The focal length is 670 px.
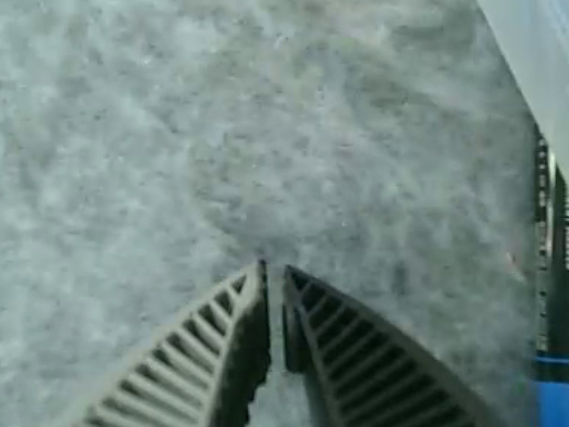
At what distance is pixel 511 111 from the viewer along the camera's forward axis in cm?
14.4

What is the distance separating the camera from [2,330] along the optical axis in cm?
14.9

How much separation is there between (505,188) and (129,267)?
83 mm

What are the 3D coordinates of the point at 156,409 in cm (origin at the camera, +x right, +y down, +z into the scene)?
(-1.7, 2.6, 9.1)

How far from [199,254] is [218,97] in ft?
0.116

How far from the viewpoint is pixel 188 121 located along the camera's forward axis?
0.500ft

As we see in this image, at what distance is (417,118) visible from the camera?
14.6 cm

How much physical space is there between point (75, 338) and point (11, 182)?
0.124 ft

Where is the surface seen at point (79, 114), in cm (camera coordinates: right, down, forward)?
(-4.6, -2.2, 15.6)

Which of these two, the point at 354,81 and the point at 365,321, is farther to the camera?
the point at 354,81

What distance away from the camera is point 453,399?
0.298 ft

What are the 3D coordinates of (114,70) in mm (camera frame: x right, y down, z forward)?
(-38, -32, 157)

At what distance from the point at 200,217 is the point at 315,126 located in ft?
0.105

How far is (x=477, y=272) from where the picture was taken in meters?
0.139

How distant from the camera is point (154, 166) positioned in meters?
0.152

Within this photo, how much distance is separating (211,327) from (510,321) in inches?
2.53

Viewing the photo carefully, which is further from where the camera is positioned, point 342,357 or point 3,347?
point 3,347

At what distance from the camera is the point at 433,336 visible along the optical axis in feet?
0.453

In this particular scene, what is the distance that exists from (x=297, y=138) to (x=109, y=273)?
5.0 centimetres

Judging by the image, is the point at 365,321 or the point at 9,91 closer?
the point at 365,321

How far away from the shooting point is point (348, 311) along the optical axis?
11.4 centimetres
